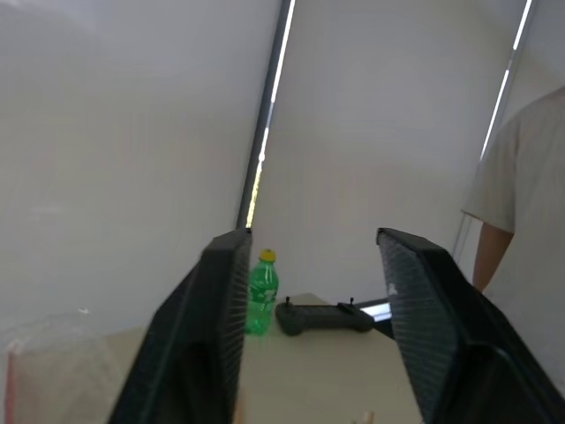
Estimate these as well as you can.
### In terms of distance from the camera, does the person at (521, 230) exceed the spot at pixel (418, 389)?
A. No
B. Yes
B.

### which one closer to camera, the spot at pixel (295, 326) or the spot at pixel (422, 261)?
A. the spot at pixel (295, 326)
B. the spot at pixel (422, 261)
B.

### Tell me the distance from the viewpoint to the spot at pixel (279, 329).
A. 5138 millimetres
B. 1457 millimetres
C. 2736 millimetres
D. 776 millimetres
D.

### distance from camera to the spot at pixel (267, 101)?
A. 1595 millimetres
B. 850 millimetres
B.

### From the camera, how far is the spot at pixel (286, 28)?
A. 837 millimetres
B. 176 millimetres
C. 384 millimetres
A.

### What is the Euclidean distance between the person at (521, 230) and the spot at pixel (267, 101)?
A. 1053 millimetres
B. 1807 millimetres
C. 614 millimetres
C.

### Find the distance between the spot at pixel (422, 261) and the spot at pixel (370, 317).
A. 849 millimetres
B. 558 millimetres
A.

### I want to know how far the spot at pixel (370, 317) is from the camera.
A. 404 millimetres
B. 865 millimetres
B.

